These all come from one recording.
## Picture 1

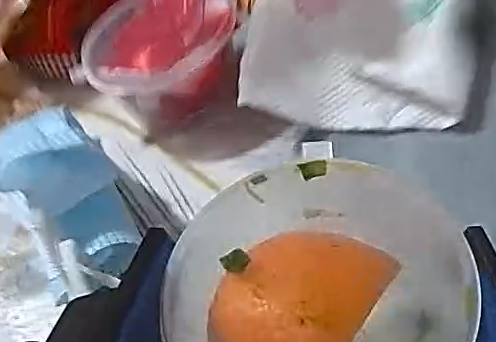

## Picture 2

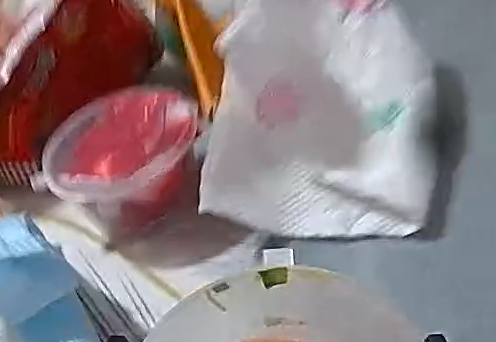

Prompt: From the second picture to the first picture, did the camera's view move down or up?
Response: down

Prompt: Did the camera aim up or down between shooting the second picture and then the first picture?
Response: down

